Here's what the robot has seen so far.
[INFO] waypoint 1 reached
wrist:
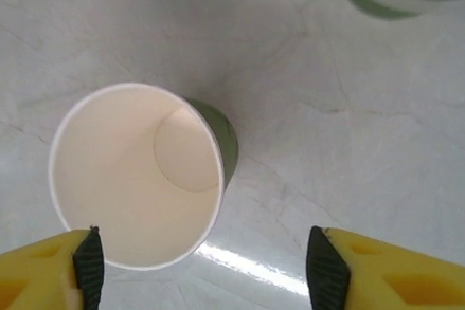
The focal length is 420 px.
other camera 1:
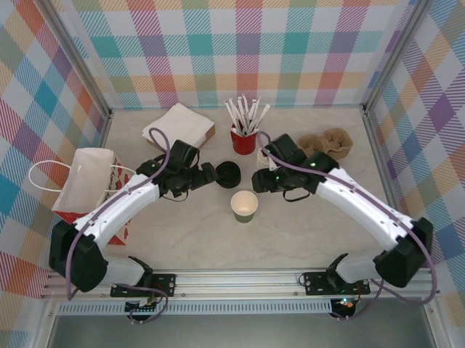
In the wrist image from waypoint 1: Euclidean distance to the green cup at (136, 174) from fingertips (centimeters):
18.9
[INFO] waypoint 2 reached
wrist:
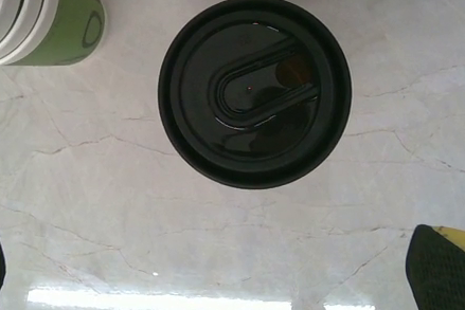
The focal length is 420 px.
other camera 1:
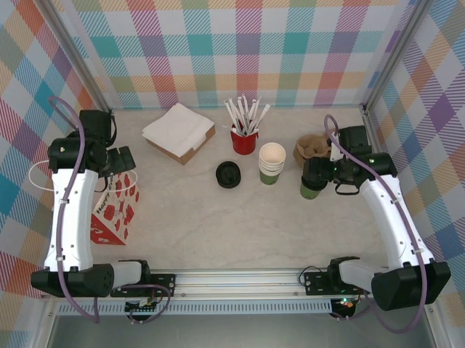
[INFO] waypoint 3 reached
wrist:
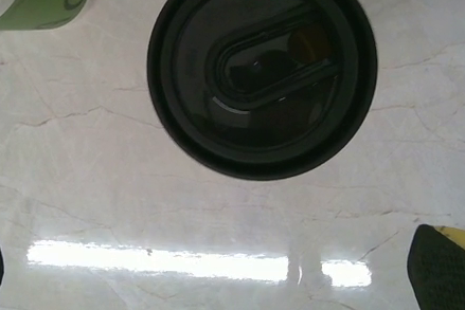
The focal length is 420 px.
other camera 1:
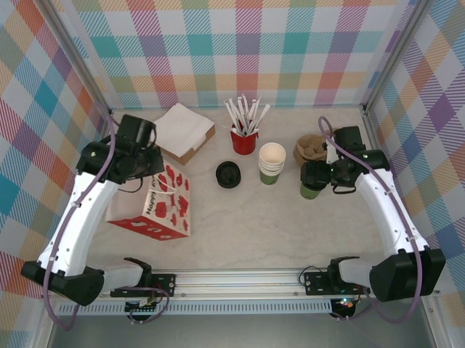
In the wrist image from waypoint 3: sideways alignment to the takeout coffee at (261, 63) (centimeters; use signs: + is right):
2.1
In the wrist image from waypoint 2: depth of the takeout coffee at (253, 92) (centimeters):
18.3
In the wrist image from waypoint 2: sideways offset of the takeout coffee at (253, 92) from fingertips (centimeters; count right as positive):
2.3
